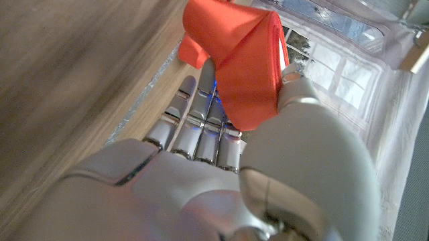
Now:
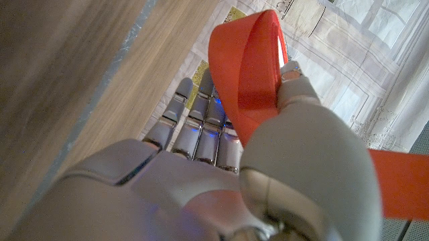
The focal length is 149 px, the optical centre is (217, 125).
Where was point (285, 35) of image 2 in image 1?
hidden
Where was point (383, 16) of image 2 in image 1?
[344, 83]
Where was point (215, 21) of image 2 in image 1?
hidden
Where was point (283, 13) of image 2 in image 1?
hidden
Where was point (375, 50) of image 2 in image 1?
[344, 111]
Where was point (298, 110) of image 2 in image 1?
on the gripper
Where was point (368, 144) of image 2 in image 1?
hidden
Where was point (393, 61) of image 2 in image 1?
[362, 119]
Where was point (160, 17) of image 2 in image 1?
[148, 105]
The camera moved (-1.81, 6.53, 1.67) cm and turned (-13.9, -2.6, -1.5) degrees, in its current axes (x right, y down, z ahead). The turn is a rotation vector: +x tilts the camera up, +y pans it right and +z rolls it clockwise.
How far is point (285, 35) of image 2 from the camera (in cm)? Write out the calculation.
Match in image 1: hidden, so can't triangulate
Estimated depth ≈ 50.0 cm
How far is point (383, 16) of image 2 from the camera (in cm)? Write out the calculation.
Match in image 1: (344, 83)
Lens distortion: small, but non-square pixels can throw off triangulation
Estimated depth ≈ 51.4 cm
